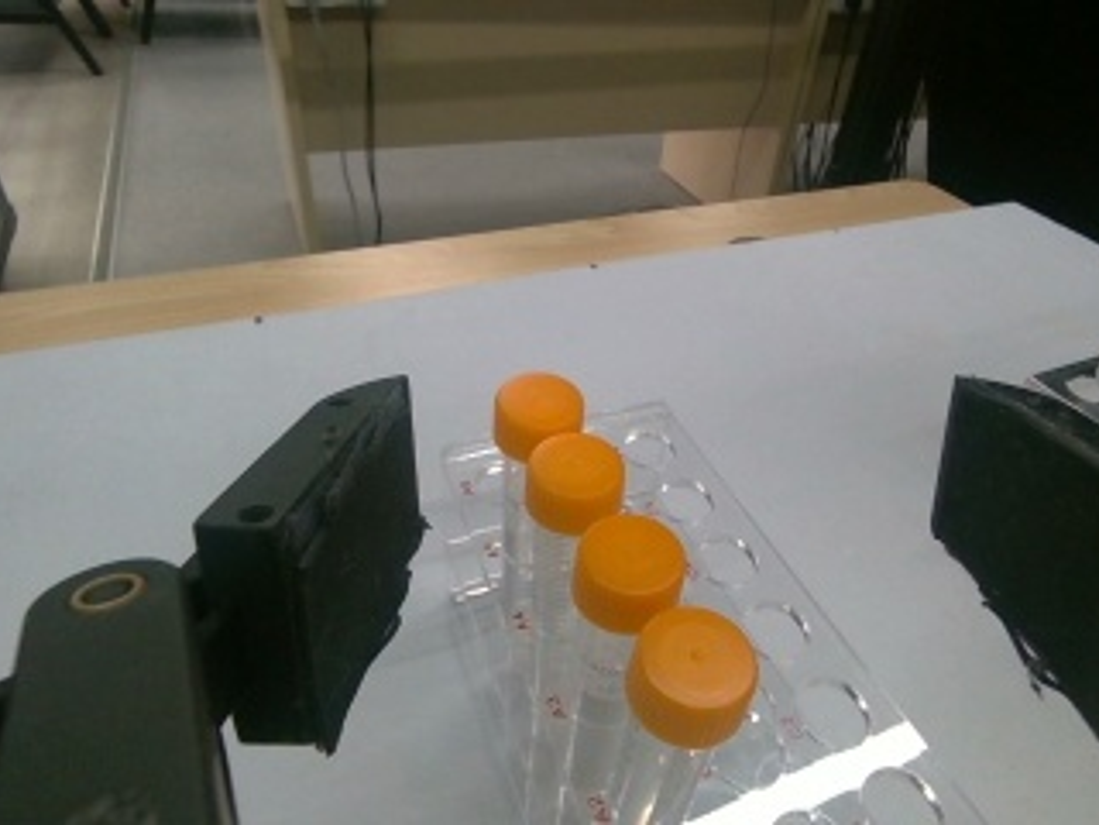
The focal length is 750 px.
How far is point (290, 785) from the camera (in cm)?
21.5
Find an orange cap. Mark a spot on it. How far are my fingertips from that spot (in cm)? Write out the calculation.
Where the fingertips would meet: pixel (666, 426), depth ≈ 11.2 cm
Orange cap: pixel (695, 661), depth ≈ 12.2 cm
Forward = object depth - fingertip depth = 12.2 - 11.2 = 1.0 cm
Right of the fingertips ≈ 0.6 cm
Down from the fingertips ≈ 3.9 cm
Total distance = sqrt(forward^2 + right^2 + down^2) = sqrt(1.0^2 + 0.6^2 + 3.9^2) = 4.1 cm
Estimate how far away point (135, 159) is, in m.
2.20
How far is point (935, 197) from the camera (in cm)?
67.6
